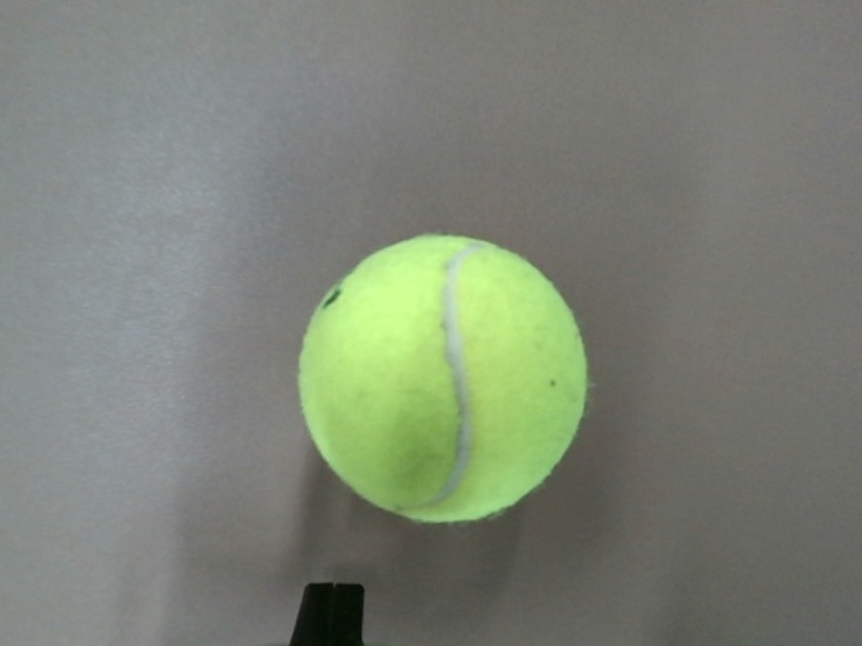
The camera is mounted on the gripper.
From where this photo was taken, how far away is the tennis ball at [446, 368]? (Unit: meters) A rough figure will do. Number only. 0.12
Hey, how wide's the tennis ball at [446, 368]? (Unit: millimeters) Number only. 62
